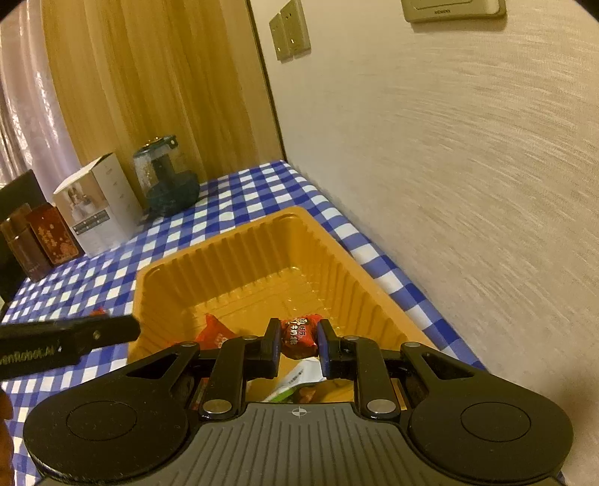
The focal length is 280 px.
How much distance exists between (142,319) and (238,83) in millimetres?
566

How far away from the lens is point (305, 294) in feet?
1.01

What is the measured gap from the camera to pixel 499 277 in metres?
0.16

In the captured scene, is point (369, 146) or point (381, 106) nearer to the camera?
point (381, 106)

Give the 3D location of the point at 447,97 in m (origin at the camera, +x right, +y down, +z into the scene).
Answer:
(0.100, -0.108, 0.146)

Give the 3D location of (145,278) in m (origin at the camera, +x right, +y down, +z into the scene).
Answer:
(-0.176, 0.023, 0.288)

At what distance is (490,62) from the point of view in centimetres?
9.8

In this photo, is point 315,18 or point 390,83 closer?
point 390,83

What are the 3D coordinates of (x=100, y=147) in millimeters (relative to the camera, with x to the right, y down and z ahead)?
(-479, -270, 518)

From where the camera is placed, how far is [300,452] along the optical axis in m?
0.04

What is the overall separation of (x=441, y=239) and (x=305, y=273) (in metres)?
0.16

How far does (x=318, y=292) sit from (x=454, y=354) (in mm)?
156

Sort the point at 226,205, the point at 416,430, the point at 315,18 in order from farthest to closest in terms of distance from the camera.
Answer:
the point at 226,205
the point at 315,18
the point at 416,430

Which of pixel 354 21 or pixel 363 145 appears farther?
pixel 363 145

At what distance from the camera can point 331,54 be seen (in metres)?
0.26

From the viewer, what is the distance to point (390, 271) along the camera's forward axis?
12.01 inches

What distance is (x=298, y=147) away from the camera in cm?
55.1

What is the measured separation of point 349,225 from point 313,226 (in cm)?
11.4

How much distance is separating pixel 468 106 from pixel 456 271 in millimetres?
132

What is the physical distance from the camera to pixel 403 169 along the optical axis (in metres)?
0.23

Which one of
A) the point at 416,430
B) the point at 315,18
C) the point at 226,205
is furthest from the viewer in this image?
the point at 226,205

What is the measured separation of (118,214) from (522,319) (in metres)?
0.67

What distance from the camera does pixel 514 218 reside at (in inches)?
5.18
